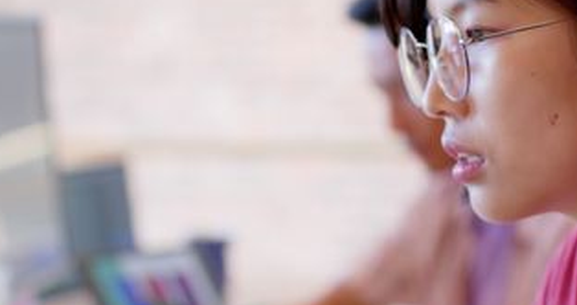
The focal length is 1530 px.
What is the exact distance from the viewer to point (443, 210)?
8.03ft

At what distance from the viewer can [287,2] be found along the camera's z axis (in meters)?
5.17

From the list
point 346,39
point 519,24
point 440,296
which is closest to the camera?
point 519,24

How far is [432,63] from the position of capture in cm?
117

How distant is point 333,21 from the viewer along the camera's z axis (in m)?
5.16

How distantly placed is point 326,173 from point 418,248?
2795 mm

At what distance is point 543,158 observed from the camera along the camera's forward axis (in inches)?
44.3

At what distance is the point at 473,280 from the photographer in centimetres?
241

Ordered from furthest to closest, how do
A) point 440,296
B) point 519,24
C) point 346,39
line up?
point 346,39 > point 440,296 > point 519,24

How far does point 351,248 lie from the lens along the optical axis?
5.30m

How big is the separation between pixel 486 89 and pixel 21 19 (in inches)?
59.2

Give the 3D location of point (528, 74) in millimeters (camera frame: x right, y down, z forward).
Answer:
(174, -57, 1112)

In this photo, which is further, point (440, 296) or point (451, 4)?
point (440, 296)

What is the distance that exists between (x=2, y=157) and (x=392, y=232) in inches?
25.8

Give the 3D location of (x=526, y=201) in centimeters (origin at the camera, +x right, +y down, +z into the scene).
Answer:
(18, 4, 114)

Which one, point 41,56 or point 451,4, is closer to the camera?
point 451,4

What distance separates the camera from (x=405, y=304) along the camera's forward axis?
255 centimetres

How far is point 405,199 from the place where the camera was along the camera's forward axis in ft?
17.4

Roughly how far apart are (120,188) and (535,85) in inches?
79.4

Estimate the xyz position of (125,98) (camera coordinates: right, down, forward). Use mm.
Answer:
(-553, -184, 5243)

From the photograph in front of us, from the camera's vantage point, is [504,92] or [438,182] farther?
[438,182]

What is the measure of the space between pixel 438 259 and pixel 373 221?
283cm

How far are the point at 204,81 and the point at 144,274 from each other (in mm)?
2673
